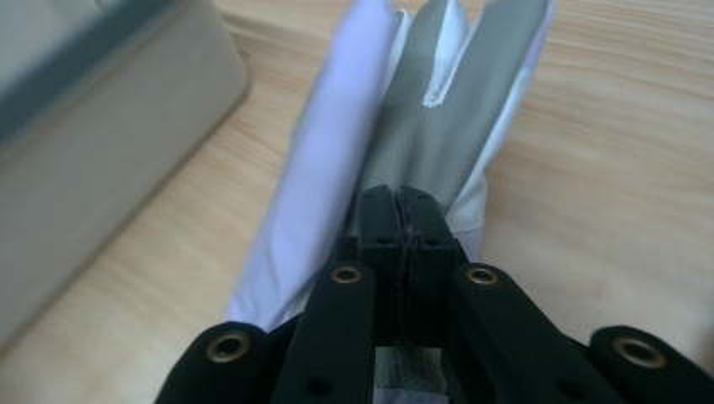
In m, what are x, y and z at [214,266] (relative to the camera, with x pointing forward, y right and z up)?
(0.182, -0.070, -0.033)

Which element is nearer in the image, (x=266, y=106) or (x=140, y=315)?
(x=140, y=315)

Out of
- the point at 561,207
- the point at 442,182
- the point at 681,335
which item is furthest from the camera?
the point at 561,207

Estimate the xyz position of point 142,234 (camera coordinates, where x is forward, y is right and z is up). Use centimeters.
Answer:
(20.2, -11.9, -1.8)

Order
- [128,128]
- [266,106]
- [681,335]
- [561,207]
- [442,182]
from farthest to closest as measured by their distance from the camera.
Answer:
1. [266,106]
2. [128,128]
3. [561,207]
4. [681,335]
5. [442,182]

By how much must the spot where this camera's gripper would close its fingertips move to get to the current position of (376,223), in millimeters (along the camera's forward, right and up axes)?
(-27, -4, 2)

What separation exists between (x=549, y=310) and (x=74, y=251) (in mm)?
225

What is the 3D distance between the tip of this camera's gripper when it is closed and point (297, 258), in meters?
0.03

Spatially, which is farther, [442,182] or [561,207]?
[561,207]

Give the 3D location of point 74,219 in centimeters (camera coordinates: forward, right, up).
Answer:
(17.9, -13.9, -0.9)

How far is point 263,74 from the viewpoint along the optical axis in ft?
0.82

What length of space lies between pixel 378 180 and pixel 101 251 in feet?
0.59

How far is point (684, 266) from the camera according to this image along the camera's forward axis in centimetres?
13.8

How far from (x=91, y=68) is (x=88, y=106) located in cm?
1.8

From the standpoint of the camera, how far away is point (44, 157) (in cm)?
15.6

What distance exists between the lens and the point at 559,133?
7.01 inches

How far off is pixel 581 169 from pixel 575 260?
0.04 meters

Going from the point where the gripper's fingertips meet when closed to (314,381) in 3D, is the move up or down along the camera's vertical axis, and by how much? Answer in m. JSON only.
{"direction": "down", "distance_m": 0.017}

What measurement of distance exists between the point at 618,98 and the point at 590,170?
47mm

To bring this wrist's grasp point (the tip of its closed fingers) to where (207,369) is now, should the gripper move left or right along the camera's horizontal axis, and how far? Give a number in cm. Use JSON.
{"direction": "left", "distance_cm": 2.9}

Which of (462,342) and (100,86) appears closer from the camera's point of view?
(462,342)

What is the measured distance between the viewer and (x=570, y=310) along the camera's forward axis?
139 millimetres

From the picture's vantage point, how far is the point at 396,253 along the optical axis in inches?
3.02

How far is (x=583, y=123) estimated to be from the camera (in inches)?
7.00

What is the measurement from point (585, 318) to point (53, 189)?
0.23m

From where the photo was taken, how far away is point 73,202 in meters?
0.17

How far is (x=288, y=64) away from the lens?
0.818 feet
